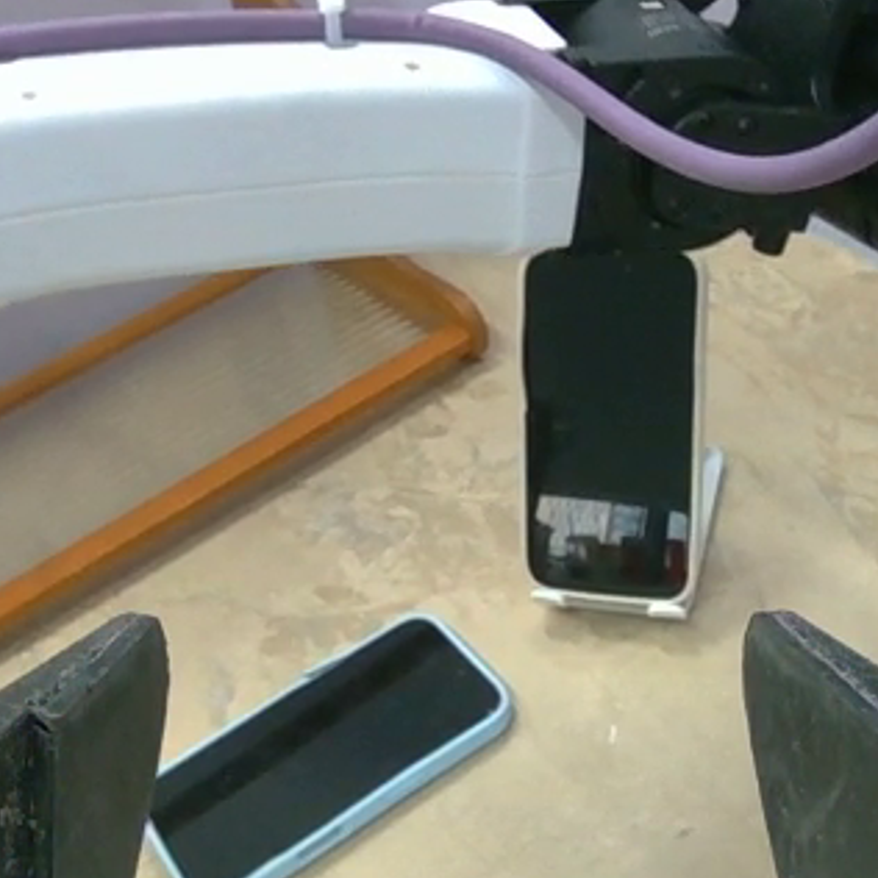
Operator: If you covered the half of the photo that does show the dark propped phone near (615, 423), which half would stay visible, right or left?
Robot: left
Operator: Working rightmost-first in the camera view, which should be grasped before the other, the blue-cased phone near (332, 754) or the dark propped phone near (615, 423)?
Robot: the dark propped phone
